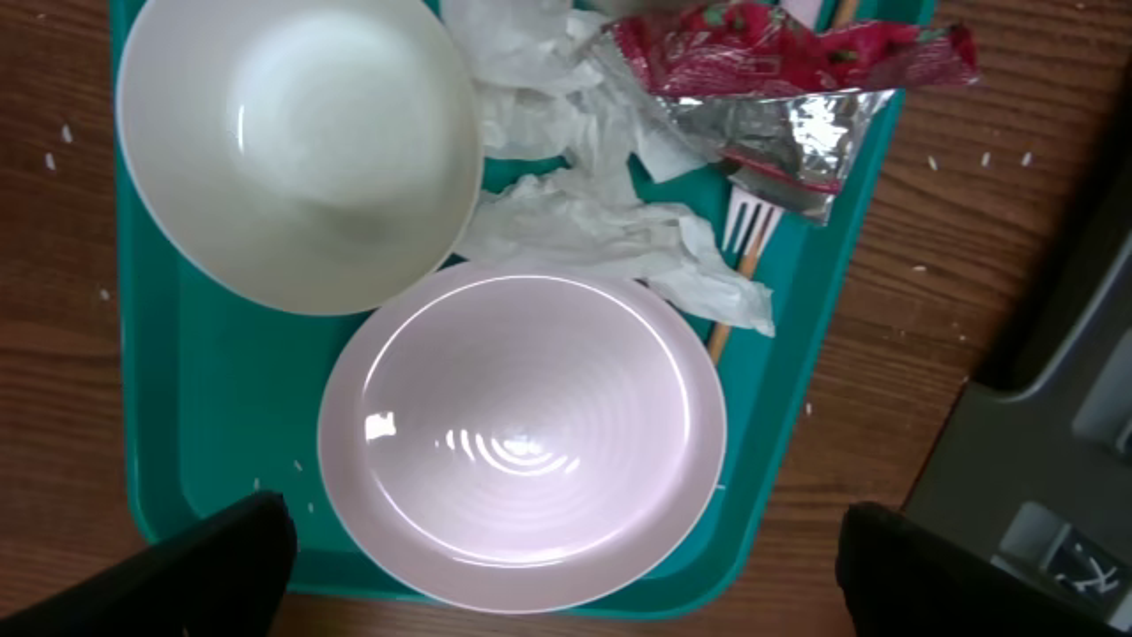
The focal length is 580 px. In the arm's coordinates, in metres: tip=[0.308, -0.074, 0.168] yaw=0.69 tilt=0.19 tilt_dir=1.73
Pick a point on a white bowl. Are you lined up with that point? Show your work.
White bowl: pixel (301, 122)
Spot straight below the gripper: (528, 287)
Error right in the picture ≈ -0.089 m
Error up in the picture ≈ 0.068 m
Picture right, in the arm's axes = (cos(yaw), sin(yaw)) = (cos(0.69), sin(0.69)) = (0.771, 0.637)
Picture up, in the arm's axes = (-sin(yaw), cos(yaw)) = (-0.637, 0.771)
Move = error right × picture right + error up × picture up = -0.089 × (0.771, 0.637) + 0.068 × (-0.637, 0.771) = (-0.112, -0.004) m
Target = tip + move = (0.308, -0.074) + (-0.112, -0.004) = (0.196, -0.078) m
Distance to move = √((-0.112)² + (-0.004)²) = 0.112 m
Lined up (within 0.02 m)? 0.112 ≥ 0.02, so no
